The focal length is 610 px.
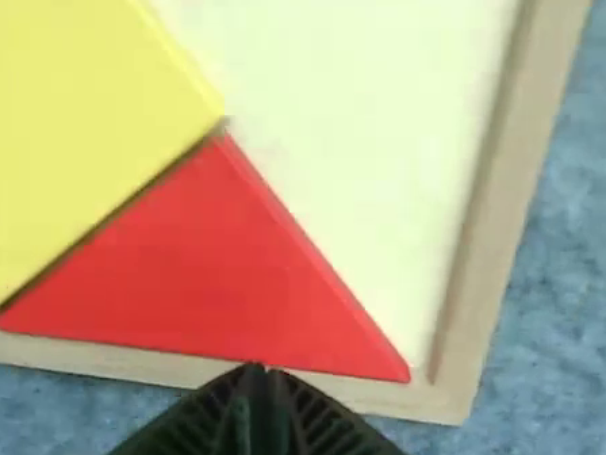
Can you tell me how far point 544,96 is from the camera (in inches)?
4.60

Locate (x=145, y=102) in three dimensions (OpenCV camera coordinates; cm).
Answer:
(-3.0, -2.4, 11.8)

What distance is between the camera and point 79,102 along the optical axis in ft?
0.388

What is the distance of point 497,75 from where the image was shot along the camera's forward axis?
0.121 m

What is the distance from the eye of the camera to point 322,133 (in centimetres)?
12.6

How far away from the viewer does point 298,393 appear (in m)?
0.113

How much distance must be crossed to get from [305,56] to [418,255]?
0.048m

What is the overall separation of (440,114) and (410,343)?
0.052 metres

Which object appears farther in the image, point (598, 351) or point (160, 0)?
point (598, 351)

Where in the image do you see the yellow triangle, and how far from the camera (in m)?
(75,118), 0.119 m

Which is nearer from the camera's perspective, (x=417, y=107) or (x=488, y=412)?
(x=417, y=107)

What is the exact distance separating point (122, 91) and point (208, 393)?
0.059 metres

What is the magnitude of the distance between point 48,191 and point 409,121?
0.243 feet

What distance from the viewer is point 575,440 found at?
0.148 meters

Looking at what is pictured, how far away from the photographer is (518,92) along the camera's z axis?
4.66 inches

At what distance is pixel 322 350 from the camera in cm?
13.3

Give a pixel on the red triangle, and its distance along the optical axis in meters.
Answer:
(202, 280), 0.129 meters

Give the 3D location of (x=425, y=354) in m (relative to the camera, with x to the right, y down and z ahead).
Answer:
(0.028, 0.029, 0.139)
